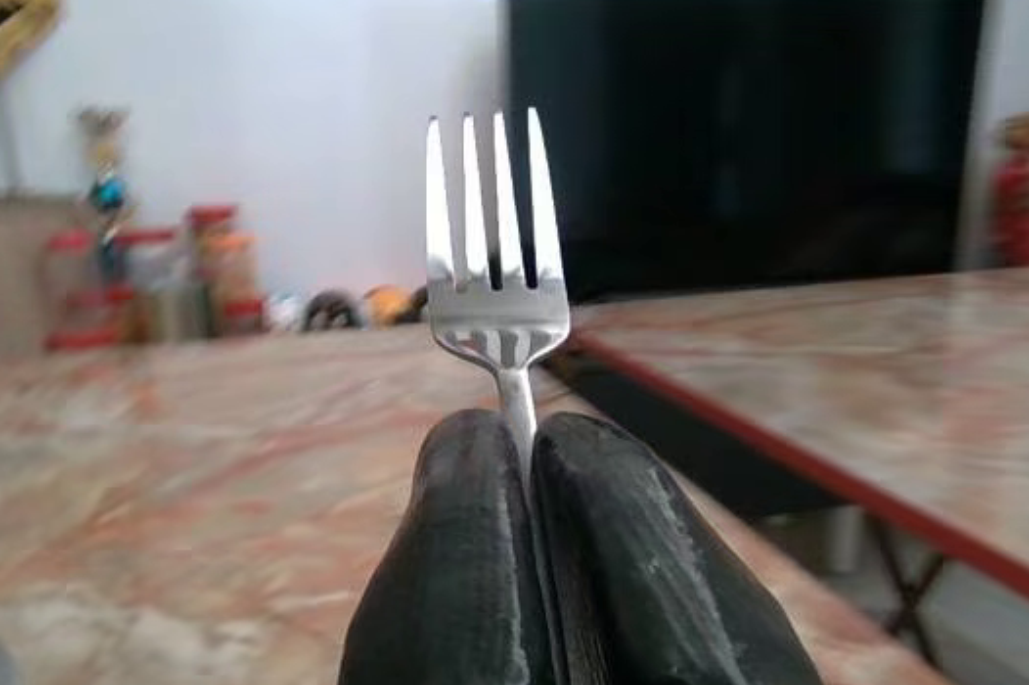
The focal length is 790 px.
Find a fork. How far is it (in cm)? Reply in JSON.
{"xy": [509, 325], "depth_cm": 12.6}
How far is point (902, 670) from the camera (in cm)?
29.9
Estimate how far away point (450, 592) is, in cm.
6.3
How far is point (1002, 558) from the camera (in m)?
0.38
